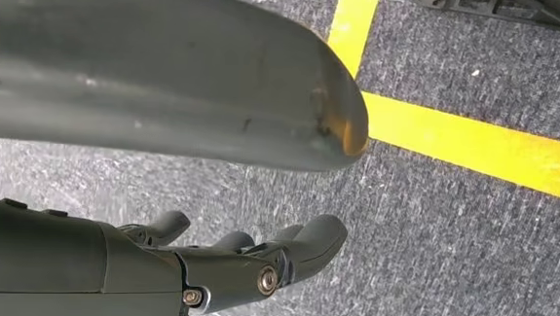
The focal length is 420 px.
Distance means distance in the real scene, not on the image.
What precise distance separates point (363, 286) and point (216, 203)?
32.6 cm

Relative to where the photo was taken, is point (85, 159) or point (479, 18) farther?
point (85, 159)

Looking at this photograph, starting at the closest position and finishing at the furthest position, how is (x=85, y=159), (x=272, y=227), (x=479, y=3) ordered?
1. (x=479, y=3)
2. (x=272, y=227)
3. (x=85, y=159)

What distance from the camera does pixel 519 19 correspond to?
0.513m

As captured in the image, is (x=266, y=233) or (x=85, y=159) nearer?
(x=266, y=233)

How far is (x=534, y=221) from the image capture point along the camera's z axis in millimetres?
550

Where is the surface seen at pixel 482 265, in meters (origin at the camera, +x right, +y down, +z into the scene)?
(0.265, 0.144, 0.581)

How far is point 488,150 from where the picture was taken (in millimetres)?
573

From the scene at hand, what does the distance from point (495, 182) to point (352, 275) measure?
0.250 meters

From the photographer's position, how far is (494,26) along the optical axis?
56.3cm

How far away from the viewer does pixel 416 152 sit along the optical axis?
0.620 meters

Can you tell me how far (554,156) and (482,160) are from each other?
0.244ft

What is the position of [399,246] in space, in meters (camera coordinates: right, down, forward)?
(0.175, 0.132, 0.640)

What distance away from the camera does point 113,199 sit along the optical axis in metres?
1.032

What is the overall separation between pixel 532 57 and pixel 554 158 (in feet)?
0.401

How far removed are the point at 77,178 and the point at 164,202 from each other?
1.214 feet

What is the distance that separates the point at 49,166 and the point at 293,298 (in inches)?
35.19

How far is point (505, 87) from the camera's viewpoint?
56.0 centimetres

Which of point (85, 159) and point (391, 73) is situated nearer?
point (391, 73)

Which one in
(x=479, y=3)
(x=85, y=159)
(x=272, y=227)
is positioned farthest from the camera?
(x=85, y=159)

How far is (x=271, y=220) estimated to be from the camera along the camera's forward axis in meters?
0.763

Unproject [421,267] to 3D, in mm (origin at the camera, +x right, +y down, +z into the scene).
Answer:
(201, 159, 623)

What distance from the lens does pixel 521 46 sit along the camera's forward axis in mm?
549
